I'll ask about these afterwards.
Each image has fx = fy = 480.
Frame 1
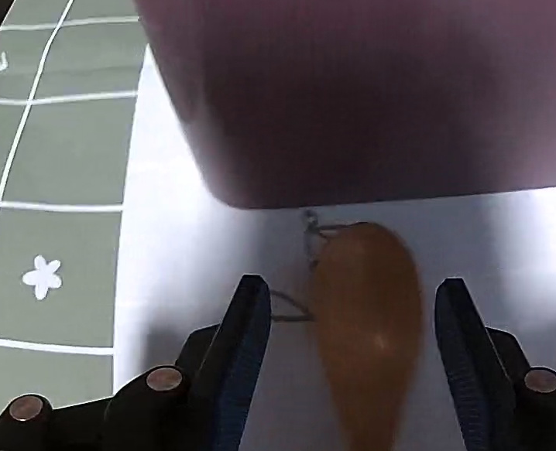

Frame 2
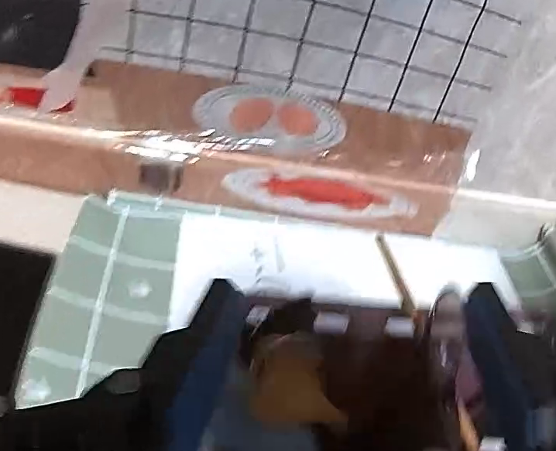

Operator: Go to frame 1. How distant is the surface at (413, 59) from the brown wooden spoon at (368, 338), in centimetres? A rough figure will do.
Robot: 7
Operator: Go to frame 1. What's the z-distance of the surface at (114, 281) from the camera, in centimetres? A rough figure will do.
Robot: 14
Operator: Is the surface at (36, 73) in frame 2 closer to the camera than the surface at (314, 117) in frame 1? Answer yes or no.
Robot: no
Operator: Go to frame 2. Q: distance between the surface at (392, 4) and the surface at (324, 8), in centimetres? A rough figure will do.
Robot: 5
